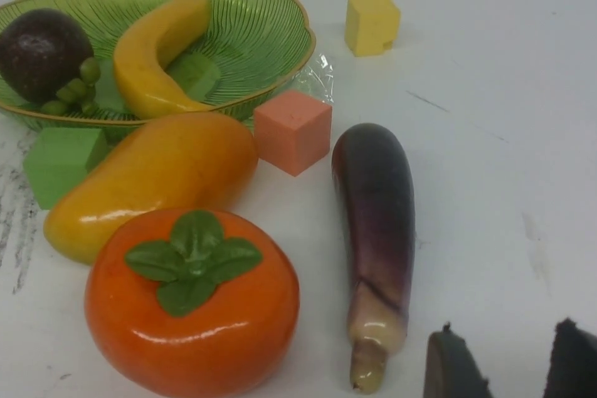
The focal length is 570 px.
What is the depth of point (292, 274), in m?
0.24
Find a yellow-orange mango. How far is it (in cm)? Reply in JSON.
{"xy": [155, 182], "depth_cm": 27.3}
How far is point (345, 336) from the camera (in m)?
0.27
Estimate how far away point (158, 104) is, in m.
0.37
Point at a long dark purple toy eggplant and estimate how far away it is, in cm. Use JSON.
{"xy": [374, 207], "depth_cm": 28.1}
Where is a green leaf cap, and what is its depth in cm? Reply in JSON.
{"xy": [192, 307], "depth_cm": 20.8}
